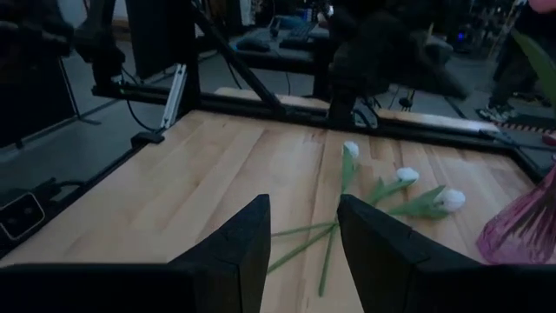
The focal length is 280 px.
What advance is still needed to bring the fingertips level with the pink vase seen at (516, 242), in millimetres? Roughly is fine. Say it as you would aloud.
one hundred seventy-three millimetres
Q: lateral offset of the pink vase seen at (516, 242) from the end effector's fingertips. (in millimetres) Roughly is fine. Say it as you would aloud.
right: two hundred sixty-one millimetres
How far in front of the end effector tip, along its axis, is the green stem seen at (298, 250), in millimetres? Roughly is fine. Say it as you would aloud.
one hundred ninety-one millimetres
